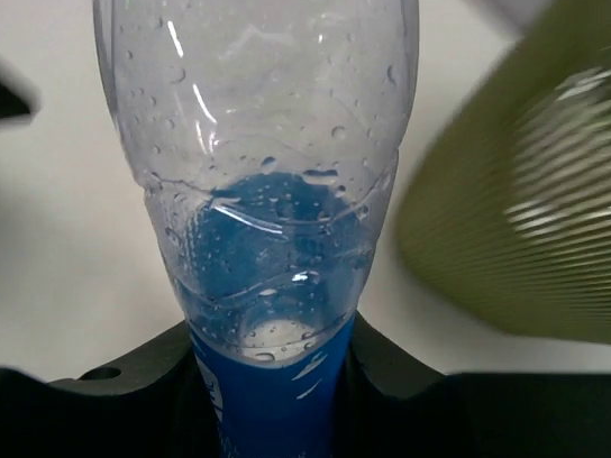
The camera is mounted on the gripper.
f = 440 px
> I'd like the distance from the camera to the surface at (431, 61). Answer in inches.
Approximately 19.8 inches.
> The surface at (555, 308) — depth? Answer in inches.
Approximately 11.3 inches.
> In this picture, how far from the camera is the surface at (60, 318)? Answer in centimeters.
Approximately 36.8 centimeters.
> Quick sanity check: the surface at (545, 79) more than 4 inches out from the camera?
Yes.
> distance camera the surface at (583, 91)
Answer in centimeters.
Approximately 18.4 centimeters.
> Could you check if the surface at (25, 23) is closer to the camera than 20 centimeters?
No.
